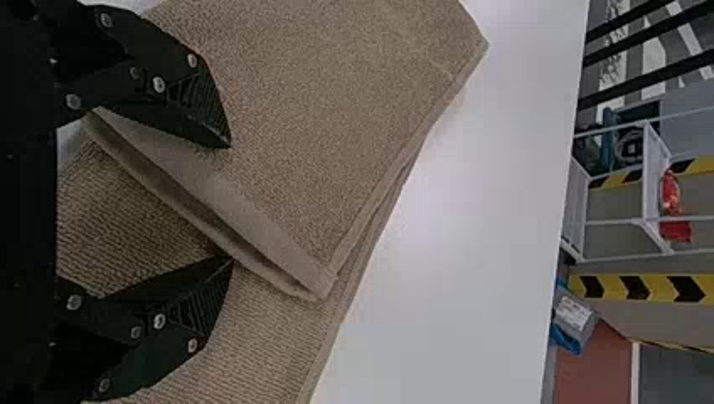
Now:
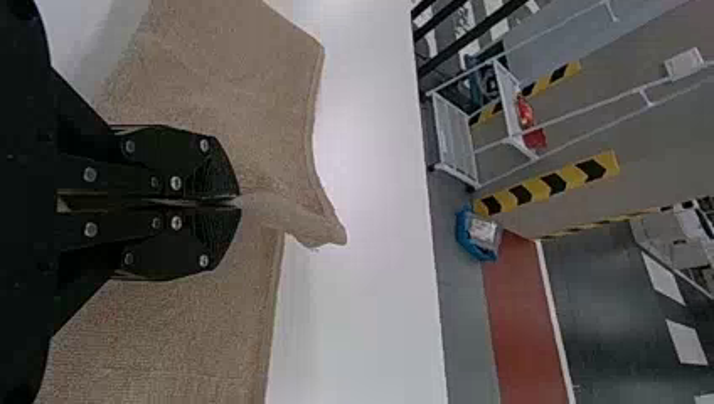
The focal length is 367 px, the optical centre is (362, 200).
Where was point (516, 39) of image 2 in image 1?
[678, 106]
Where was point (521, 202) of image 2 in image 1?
[632, 296]
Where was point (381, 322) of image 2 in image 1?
out of view
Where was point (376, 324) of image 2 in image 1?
out of view
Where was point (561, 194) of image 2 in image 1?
[691, 305]
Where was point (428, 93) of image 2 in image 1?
hidden
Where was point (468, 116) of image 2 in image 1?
[590, 178]
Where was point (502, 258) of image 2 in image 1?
[586, 352]
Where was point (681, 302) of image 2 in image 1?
out of view
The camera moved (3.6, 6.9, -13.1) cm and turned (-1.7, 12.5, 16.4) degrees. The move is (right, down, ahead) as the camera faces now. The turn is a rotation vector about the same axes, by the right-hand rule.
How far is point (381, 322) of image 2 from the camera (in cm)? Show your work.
Same point in image 1: out of view, so can't triangulate
Depth ≈ 40.1 cm
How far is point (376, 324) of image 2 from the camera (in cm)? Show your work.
Same point in image 1: out of view, so can't triangulate
Depth ≈ 39.5 cm
